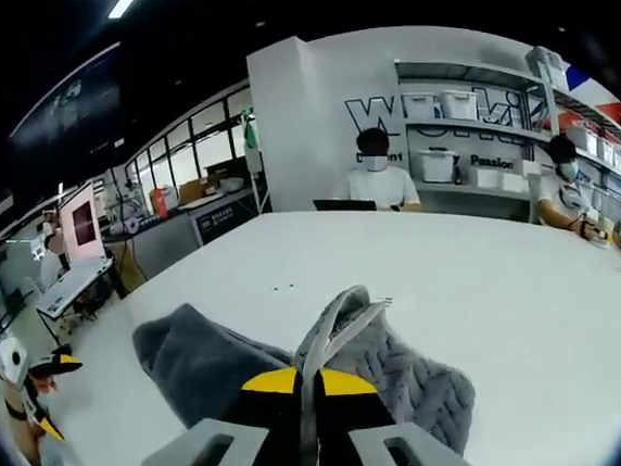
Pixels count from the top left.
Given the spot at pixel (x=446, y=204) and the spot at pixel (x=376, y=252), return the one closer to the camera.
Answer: spot at pixel (x=376, y=252)
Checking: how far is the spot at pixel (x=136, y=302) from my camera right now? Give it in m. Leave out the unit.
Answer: 0.50
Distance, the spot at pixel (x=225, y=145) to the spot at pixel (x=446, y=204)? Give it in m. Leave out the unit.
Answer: 3.43
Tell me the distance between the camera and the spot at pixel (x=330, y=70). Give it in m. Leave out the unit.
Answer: 2.07
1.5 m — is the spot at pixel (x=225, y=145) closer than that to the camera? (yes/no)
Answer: no
